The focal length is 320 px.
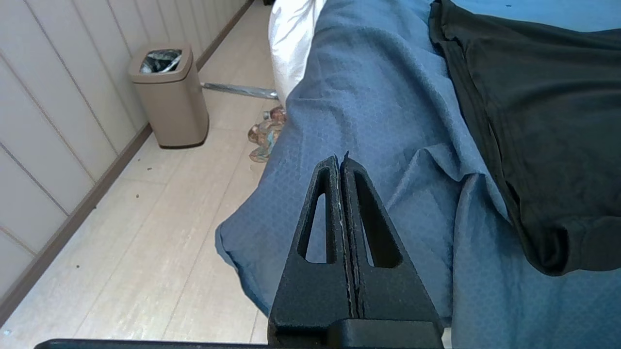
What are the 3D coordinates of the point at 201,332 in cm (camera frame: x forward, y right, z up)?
(89.5, -30.9, -43.2)

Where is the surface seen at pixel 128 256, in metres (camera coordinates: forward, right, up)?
(1.037, -0.598, -0.249)

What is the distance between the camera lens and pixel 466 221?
267 millimetres

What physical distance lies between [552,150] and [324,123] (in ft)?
0.689

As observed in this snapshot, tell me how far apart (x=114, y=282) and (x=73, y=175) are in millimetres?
373

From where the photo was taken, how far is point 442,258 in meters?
0.284

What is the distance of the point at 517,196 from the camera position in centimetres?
26.0

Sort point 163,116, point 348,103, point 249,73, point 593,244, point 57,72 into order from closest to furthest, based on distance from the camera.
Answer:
point 593,244
point 348,103
point 57,72
point 163,116
point 249,73

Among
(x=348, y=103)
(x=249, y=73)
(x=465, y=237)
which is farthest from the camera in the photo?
(x=249, y=73)

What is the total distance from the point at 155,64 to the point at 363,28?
93.2 cm

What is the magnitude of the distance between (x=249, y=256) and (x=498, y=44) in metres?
0.403

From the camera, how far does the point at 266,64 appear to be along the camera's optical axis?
166.2 centimetres

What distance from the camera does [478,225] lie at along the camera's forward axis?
268mm

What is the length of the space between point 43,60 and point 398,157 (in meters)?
0.984

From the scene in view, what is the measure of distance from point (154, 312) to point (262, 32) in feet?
5.118

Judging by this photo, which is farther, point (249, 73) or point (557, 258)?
point (249, 73)

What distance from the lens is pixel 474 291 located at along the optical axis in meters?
0.276

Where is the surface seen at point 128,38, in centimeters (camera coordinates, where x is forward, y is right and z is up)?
(106.6, -61.9, 48.2)

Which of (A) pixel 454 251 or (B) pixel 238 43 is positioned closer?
(A) pixel 454 251

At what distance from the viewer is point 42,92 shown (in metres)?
0.838

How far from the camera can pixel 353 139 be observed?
1.011ft

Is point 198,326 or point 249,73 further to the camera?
point 249,73

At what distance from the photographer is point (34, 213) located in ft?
3.026
